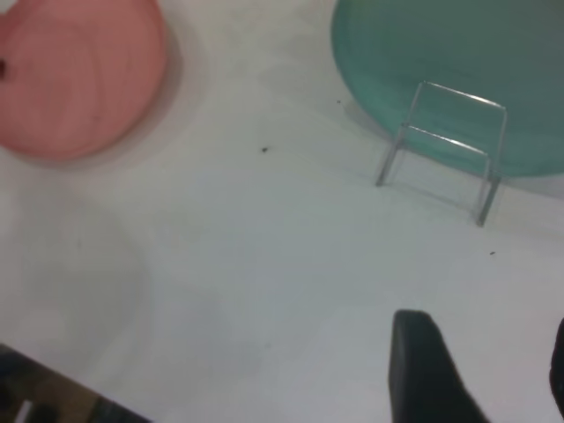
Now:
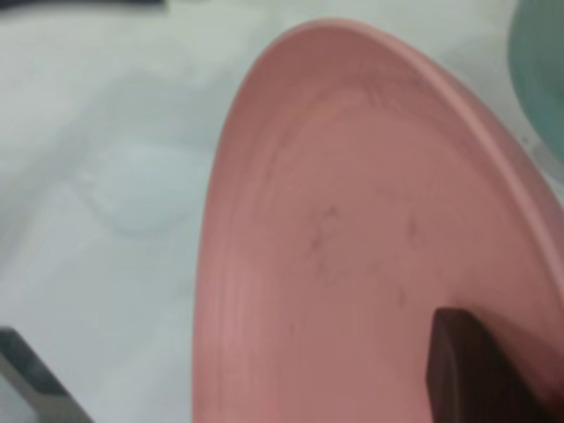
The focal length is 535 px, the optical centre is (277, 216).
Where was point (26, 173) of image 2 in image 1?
out of view
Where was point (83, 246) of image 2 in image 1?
out of view
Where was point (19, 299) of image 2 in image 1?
out of view
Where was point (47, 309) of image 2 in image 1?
out of view
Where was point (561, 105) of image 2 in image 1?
[361, 79]
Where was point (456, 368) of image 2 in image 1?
on the gripper
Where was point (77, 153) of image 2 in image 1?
out of view
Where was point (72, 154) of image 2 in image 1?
out of view
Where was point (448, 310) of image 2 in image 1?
moved
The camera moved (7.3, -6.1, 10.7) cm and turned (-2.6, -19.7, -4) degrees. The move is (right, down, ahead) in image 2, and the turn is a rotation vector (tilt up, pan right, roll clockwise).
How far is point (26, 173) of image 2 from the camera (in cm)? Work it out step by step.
Match in image 1: out of view, so can't triangulate
Depth by eye ≈ 51.0 cm
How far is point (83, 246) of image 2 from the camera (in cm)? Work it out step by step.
Match in image 1: out of view, so can't triangulate
Depth by eye ≈ 44.3 cm
